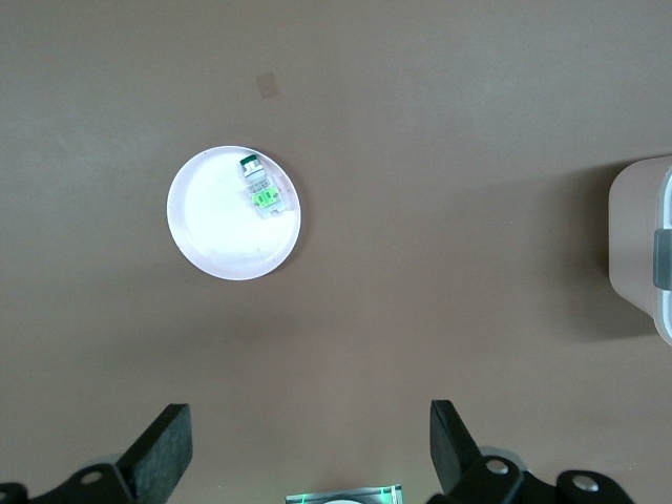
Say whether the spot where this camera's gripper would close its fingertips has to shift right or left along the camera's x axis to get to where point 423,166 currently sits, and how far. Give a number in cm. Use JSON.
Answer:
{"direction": "right", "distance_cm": 12.4}

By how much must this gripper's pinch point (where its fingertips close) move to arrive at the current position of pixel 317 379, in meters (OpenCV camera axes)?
(-0.024, 0.128, 0.464)

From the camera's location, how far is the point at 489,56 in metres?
0.519

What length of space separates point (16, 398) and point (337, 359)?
52.1 cm

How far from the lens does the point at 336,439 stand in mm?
652

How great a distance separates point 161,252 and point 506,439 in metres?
0.606

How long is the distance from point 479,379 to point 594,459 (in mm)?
241

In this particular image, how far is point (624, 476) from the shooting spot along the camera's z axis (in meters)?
0.654

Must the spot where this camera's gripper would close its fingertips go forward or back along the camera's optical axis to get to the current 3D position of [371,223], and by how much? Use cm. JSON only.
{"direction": "forward", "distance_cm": 40.7}

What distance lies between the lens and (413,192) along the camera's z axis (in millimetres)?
561

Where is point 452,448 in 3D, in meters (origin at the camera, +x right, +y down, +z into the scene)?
(0.033, 0.057, 0.120)

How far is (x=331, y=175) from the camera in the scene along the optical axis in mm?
558

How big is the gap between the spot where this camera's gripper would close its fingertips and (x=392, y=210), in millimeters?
430

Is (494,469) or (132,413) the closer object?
(494,469)

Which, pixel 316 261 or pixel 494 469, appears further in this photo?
pixel 316 261

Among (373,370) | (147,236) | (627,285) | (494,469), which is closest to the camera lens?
(494,469)

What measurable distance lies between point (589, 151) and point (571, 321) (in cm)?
24.4

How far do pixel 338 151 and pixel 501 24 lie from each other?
259mm

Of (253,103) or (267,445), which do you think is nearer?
(253,103)

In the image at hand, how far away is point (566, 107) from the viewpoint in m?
0.531

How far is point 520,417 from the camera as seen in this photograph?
2.082 ft

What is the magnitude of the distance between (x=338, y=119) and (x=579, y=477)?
1.660ft

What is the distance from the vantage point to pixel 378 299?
59.7 centimetres

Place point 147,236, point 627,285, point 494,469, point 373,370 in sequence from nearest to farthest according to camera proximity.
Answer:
point 494,469 → point 627,285 → point 147,236 → point 373,370

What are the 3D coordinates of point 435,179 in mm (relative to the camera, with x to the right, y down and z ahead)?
(131, -106, 556)

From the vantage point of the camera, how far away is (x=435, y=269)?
23.01 inches

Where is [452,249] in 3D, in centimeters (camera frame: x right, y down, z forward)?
(15.9, -1.0, 57.7)
